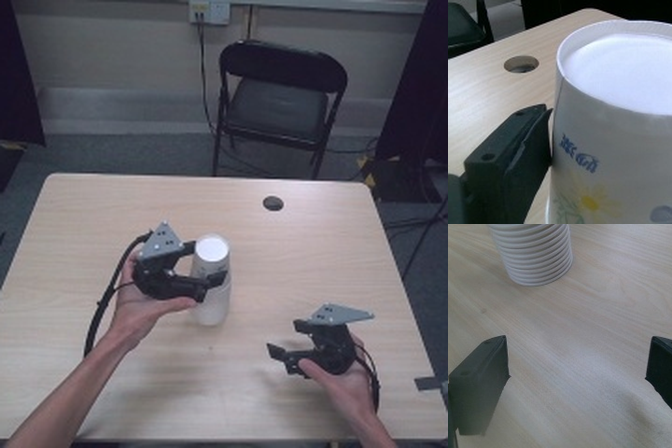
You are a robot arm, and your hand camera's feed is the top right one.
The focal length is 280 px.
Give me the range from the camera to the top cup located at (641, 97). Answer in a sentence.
From the viewpoint of this photo, the top cup located at (641, 97) is 7.5cm away.
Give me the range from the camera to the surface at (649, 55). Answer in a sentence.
From the viewpoint of this photo, the surface at (649, 55) is 9.1cm away.
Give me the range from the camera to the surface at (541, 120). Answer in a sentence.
From the viewpoint of this photo, the surface at (541, 120) is 9.0cm away.
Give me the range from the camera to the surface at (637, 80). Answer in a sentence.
From the viewpoint of this photo, the surface at (637, 80) is 8.1cm away.
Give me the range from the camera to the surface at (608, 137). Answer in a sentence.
From the viewpoint of this photo, the surface at (608, 137) is 7.4cm away.
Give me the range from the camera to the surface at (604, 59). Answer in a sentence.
From the viewpoint of this photo, the surface at (604, 59) is 8.9cm away.
